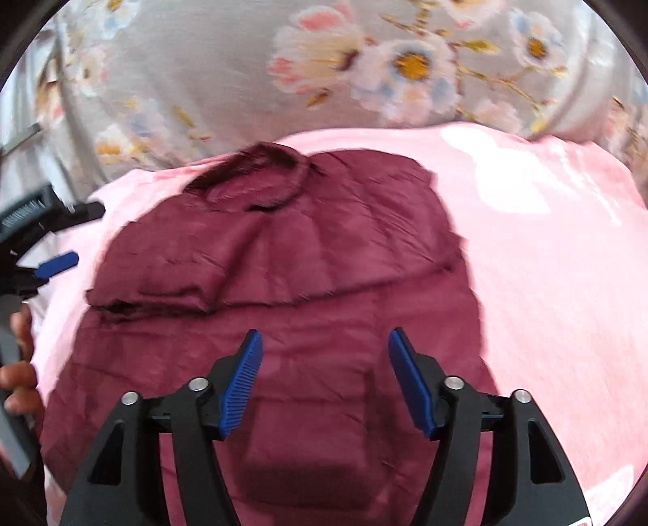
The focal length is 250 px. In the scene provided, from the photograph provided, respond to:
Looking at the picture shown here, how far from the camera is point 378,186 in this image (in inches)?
10.72

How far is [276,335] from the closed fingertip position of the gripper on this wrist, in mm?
74

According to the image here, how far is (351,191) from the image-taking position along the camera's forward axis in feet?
0.955

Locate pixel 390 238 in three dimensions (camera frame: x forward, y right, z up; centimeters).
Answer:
(23.2, 6.1, 3.2)

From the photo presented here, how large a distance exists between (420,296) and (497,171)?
0.308 metres

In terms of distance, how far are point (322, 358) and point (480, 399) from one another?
12.0 cm

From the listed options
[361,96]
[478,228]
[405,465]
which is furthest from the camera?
[361,96]

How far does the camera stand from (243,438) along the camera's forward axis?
13.2 centimetres

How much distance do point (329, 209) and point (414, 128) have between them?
34.0cm

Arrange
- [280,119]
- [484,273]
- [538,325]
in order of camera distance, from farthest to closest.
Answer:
[280,119] > [484,273] > [538,325]

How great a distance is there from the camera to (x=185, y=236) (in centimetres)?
33.9

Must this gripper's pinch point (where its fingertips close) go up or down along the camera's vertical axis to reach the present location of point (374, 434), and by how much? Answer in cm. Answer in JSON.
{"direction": "down", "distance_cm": 6.0}

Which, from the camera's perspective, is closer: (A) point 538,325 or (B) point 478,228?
(A) point 538,325

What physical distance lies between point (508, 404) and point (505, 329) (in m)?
0.142

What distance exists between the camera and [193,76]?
1.063 ft

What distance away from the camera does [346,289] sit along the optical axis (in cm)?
20.9

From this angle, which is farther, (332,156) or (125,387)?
(332,156)

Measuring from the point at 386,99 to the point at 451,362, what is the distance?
0.478 meters

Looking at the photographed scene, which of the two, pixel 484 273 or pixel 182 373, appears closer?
pixel 182 373

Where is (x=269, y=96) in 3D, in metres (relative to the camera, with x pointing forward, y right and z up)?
(0.388, -0.108, 0.336)

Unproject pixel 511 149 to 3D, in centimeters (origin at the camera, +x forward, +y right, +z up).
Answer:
(36.2, 37.7, 24.9)

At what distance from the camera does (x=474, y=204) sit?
27.8 centimetres

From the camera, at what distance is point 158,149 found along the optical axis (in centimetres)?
47.3

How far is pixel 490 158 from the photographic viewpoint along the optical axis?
345 millimetres

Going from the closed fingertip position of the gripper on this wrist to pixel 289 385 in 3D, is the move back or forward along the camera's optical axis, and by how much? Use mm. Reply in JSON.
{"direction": "forward", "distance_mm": 29}

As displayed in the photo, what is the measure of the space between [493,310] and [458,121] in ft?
1.487

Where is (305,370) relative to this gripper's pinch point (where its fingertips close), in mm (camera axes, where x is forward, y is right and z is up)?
(36, -15, -31)
